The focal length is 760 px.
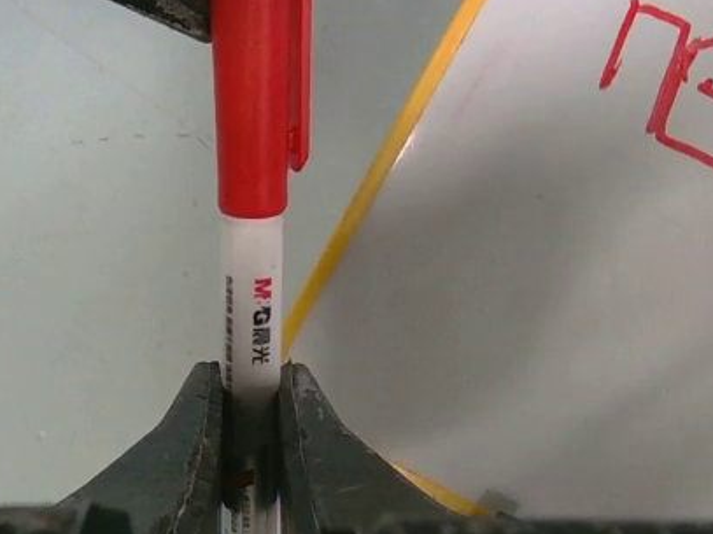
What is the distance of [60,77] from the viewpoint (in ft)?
1.023

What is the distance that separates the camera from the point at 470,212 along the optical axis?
0.243 meters

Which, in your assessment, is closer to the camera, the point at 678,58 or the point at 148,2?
the point at 148,2

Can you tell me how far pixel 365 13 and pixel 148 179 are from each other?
173 millimetres

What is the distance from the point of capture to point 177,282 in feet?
0.941

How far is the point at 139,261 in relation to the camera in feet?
0.932

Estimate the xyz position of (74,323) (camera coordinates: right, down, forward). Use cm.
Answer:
(-10.2, 2.0, 26.1)

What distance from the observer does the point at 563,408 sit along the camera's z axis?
258 mm

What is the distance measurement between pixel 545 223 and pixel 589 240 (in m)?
0.015

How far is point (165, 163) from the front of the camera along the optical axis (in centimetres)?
31.2

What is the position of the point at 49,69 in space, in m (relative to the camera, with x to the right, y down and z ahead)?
(-0.132, -0.085, 0.312)

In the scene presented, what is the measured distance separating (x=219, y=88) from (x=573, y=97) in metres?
0.159

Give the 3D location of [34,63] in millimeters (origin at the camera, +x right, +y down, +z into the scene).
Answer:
(-138, -87, 310)

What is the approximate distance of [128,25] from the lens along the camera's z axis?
0.342 metres

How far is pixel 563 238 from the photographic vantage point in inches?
9.69

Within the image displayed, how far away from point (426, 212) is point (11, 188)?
159 millimetres

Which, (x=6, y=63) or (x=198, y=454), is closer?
(x=198, y=454)

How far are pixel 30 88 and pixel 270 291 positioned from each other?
0.237 meters

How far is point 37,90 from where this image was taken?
304mm

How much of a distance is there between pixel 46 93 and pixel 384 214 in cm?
16.3

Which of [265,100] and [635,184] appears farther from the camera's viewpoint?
[635,184]

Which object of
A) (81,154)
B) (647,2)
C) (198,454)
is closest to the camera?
(198,454)

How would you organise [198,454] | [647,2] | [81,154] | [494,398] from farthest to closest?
1. [81,154]
2. [494,398]
3. [647,2]
4. [198,454]
